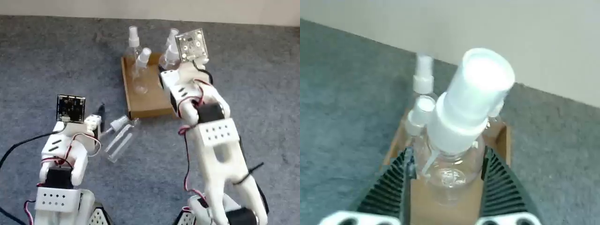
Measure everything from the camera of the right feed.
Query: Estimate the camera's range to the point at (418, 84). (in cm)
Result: 23.3
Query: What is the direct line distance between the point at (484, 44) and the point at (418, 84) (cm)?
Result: 20.4
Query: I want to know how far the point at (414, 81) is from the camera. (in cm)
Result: 23.6
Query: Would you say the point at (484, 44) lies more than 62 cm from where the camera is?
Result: nope
